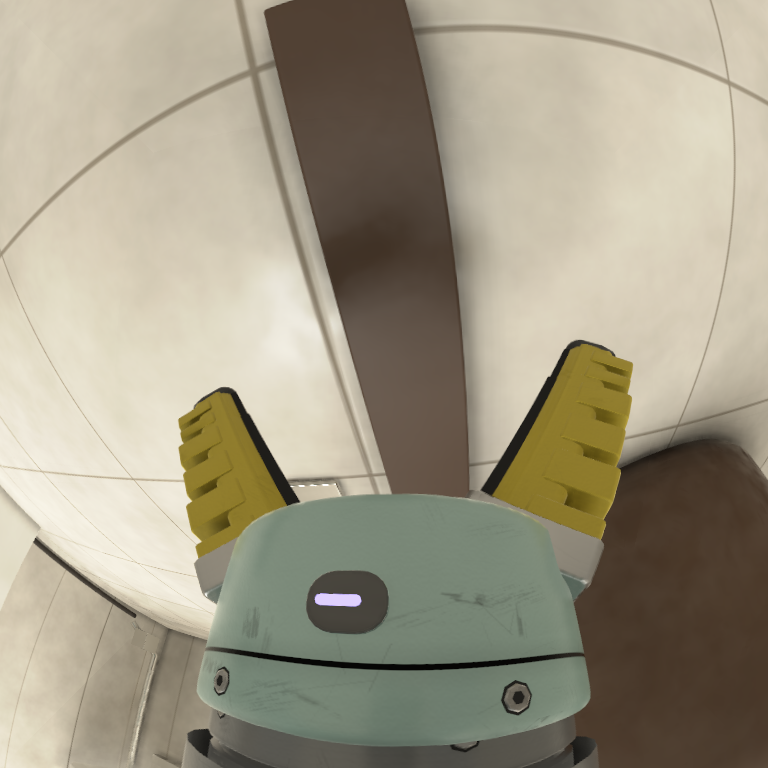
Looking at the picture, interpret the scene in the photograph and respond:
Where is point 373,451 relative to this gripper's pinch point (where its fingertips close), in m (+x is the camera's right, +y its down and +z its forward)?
(-0.013, 0.048, 0.149)

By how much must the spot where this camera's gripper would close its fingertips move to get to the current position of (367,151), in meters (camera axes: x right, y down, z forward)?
(-0.012, -0.103, 0.002)

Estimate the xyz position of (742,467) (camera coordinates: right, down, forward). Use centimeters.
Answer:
(36.5, 8.5, 20.2)

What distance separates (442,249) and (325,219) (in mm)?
54

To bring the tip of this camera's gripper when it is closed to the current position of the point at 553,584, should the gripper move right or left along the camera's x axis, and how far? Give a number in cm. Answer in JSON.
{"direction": "right", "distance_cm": 1.9}

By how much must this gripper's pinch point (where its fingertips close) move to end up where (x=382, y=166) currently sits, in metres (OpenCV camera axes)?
(-0.006, -0.097, 0.006)

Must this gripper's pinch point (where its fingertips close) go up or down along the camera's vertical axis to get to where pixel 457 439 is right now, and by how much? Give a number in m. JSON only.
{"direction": "down", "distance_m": 0.030}

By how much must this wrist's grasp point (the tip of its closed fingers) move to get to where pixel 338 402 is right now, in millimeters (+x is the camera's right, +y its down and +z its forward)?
(-37, 8, 121)

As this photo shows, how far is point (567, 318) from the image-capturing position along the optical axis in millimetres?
192

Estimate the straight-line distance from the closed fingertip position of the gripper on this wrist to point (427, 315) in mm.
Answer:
63

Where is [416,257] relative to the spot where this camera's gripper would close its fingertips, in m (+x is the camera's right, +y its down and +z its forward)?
(0.010, -0.063, 0.030)

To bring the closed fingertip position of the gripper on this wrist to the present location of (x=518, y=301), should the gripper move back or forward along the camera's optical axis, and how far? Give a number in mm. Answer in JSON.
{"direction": "forward", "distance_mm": 70}

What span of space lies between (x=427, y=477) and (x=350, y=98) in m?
0.231

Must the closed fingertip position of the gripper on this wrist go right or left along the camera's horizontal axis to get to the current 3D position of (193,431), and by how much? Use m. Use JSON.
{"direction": "left", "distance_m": 0.065}

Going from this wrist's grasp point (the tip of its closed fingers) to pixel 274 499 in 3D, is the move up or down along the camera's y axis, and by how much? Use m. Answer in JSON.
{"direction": "down", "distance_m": 0.021}

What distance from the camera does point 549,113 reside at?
12.2 cm

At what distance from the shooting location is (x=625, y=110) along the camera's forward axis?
0.365ft

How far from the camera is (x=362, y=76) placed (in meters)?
0.100

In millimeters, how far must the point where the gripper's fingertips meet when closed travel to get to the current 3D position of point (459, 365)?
74

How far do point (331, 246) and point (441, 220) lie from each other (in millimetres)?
51
